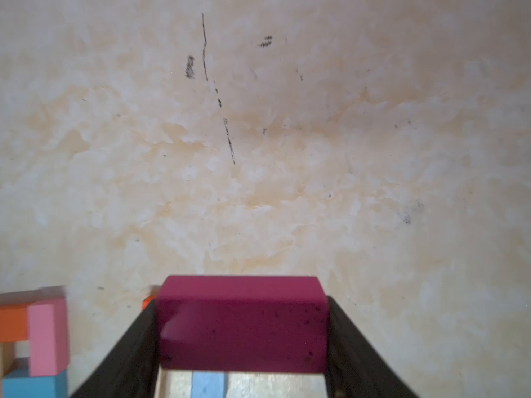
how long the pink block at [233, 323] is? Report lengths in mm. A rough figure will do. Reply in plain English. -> 52 mm or so.
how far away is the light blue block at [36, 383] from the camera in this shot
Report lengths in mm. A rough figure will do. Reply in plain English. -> The light blue block at [36, 383] sits about 229 mm away.
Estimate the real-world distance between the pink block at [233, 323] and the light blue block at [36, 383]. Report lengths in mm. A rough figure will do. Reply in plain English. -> Around 280 mm.
